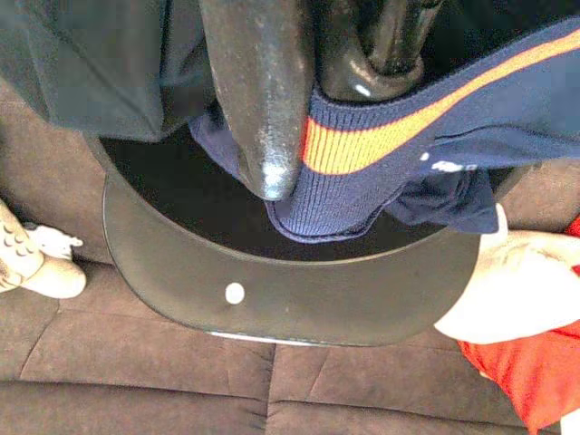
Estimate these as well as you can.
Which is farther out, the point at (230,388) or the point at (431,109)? The point at (230,388).
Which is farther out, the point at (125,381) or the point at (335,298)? The point at (125,381).
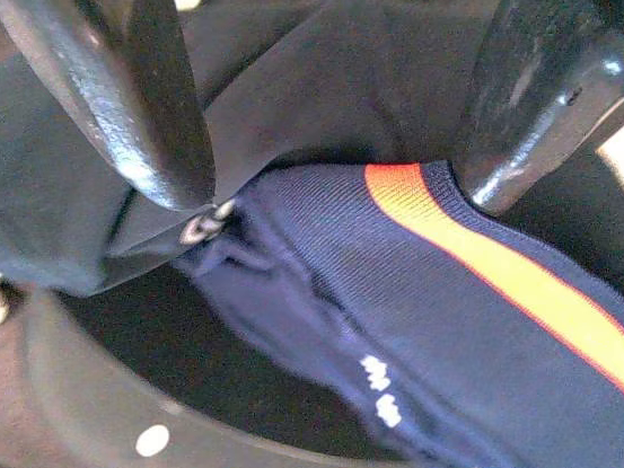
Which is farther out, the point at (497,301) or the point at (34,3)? The point at (497,301).
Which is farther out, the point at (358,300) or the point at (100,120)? The point at (358,300).
